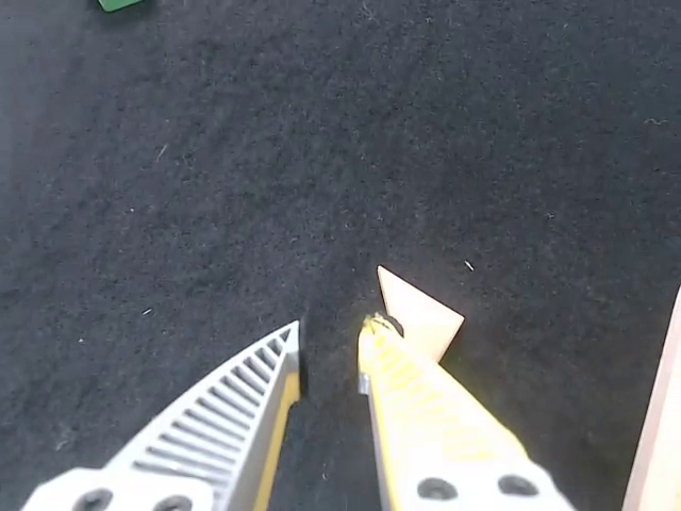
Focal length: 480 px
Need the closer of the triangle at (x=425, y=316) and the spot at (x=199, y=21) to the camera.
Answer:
triangle at (x=425, y=316)
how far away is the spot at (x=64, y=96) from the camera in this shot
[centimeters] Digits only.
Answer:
21.8
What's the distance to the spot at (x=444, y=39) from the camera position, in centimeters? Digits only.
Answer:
22.9
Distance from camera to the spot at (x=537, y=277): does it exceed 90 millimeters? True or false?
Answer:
True.
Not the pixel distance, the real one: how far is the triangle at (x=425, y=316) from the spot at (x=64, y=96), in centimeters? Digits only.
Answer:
18.5
